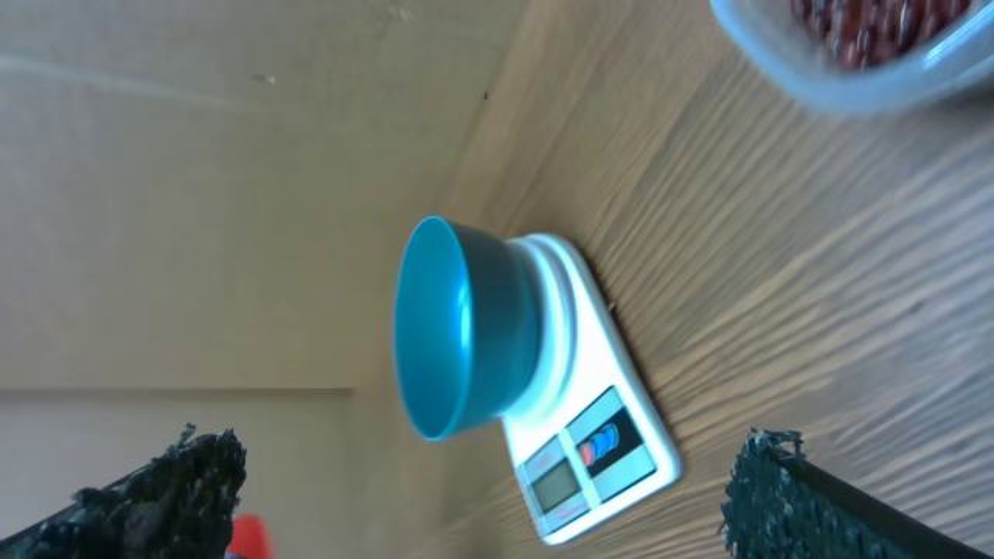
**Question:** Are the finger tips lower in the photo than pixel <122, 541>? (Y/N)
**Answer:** N.

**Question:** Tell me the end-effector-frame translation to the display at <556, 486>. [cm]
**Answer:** Move the gripper 4.5 centimeters right, 21.9 centimeters down and 19.8 centimeters forward.

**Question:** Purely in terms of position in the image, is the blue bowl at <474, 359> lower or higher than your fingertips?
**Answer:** In the image, the blue bowl at <474, 359> appears higher than the fingertips.

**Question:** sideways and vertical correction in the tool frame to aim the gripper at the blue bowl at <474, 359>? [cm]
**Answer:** You'd move 1.3 centimeters left and 10.4 centimeters down.

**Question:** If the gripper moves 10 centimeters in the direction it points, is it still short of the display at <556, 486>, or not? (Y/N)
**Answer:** Y

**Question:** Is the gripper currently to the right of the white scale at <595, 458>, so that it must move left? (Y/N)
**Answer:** N

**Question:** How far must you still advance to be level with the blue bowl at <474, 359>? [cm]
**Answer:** I'd say 19.0 centimeters.

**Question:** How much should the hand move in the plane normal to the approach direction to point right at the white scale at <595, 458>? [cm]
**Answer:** You'd move 6.6 centimeters right and 17.4 centimeters down.

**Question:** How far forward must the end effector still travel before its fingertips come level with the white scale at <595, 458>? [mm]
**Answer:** 180 millimeters along the approach axis.

